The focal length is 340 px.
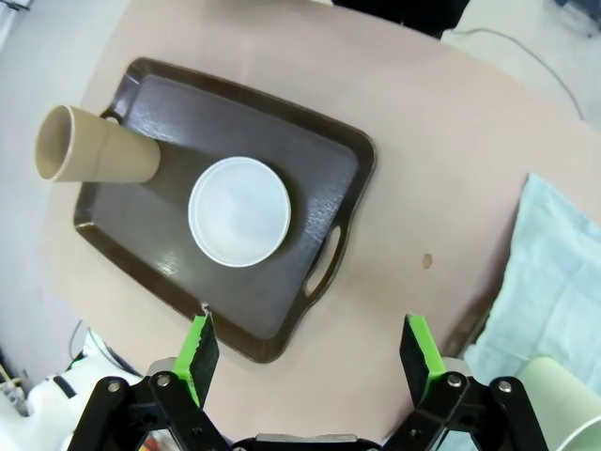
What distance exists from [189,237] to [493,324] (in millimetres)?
376

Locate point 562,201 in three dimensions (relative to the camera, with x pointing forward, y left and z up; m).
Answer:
(0.306, -0.288, 0.035)

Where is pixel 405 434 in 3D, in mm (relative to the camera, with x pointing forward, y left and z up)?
(74, -26, -51)

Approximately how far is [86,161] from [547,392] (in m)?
0.519

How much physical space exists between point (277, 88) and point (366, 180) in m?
0.164

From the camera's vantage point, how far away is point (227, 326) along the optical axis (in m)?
0.410

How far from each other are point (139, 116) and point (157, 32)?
0.146 metres

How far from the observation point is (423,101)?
1.138 feet

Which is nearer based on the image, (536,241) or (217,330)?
(536,241)

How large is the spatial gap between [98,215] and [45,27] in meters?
2.694

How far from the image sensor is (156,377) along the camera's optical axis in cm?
9.6

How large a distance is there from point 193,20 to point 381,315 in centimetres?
48.3

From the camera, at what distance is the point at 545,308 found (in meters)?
0.308

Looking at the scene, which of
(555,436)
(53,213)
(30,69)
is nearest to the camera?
(555,436)

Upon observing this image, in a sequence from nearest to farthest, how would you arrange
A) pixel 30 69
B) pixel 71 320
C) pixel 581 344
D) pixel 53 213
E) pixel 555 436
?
pixel 555 436 → pixel 581 344 → pixel 53 213 → pixel 71 320 → pixel 30 69

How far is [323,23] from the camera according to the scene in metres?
0.373

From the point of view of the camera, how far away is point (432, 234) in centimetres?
35.1

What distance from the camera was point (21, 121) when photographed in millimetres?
1791

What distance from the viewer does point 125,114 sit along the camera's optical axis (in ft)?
1.479

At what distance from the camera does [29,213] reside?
171.7 centimetres

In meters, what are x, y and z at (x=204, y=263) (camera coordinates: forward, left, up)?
(0.420, 0.128, -0.039)

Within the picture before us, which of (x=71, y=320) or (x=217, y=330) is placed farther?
(x=71, y=320)

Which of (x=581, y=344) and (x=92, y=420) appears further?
(x=581, y=344)
